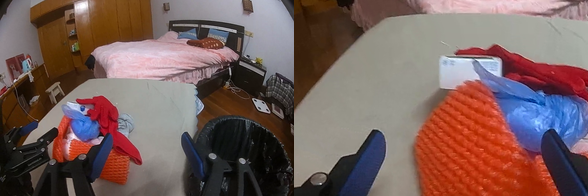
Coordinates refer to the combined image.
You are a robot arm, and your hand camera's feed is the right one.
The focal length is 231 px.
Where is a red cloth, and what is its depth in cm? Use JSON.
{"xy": [560, 75], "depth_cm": 19.1}
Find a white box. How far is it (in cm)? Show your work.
Position in the image: (463, 72)
Edges: (438, 73), (502, 69)
Size in pixels = √((502 - 438)² + (73 - 69)²) = 64 px
Physical size ≈ 5.6 cm
Distance = focal length · physical size / size in pixels = 231 · 5.6 / 64 = 20.2 cm
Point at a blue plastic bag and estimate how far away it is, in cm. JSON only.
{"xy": [541, 113], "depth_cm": 16.9}
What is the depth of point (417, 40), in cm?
42.1
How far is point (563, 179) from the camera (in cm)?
8.2
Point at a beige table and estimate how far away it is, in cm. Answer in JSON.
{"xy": [388, 98], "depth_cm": 29.5}
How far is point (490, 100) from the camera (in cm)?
16.4
